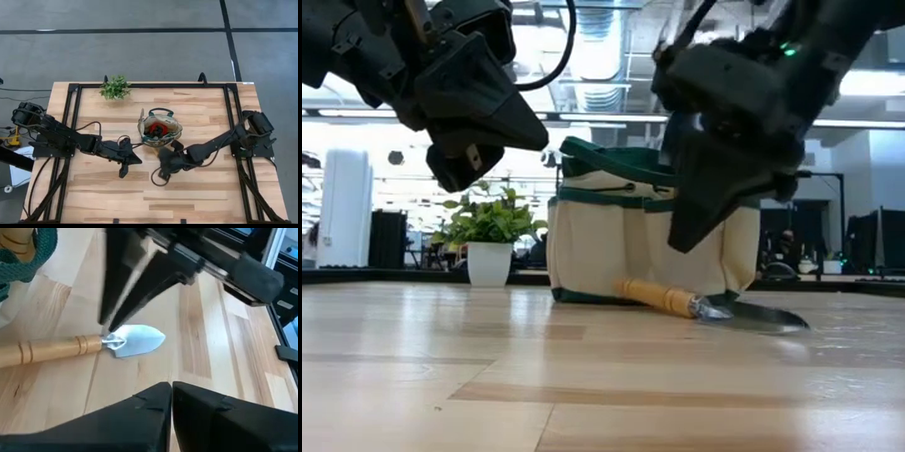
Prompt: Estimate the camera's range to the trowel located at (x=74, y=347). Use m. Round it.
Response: The depth is 0.22 metres.

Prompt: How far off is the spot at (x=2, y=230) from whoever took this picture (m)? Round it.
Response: Close to 0.16 metres.

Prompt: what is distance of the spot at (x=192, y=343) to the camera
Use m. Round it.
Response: Its depth is about 0.31 metres.

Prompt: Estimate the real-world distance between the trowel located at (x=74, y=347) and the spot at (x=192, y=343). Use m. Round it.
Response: approx 0.15 metres

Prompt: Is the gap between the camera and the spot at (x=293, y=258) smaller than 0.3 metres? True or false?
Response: false

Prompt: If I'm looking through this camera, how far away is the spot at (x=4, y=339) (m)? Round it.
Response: It's about 0.22 metres away.

